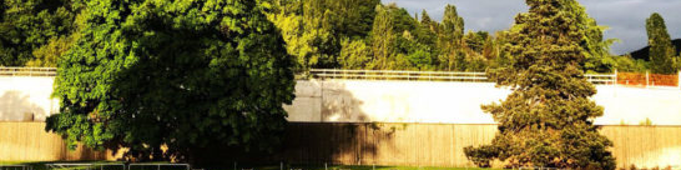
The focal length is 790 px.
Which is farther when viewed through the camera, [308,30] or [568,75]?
[308,30]

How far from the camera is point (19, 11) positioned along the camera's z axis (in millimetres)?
76649

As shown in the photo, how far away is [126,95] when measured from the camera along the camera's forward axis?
32.9m

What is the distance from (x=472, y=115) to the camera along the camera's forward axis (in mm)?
50187

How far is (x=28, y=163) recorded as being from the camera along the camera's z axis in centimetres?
4404

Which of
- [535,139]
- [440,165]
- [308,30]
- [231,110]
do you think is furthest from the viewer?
[308,30]

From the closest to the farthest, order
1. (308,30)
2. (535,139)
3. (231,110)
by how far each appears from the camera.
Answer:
(231,110)
(535,139)
(308,30)

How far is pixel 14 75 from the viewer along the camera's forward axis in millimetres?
49479

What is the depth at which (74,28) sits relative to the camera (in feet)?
250

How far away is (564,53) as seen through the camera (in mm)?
40434

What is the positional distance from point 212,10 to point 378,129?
58.1ft

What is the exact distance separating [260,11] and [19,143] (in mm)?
20228

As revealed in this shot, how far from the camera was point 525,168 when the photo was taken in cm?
3798

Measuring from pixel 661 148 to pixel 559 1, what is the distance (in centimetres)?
1333

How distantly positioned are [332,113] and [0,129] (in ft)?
66.6

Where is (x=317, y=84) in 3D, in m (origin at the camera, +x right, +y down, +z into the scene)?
(-1.47, -0.04, 49.52)

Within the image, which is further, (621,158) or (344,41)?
(344,41)

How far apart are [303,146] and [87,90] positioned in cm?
1711

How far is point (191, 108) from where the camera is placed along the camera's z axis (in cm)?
3295

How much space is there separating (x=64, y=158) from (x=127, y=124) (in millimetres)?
15642

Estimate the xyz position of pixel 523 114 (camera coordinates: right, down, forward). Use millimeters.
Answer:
(8920, 1427, 39575)

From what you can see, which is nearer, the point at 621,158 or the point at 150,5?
the point at 150,5

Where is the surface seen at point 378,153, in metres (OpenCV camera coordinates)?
(2.27, 4.12, 48.33)
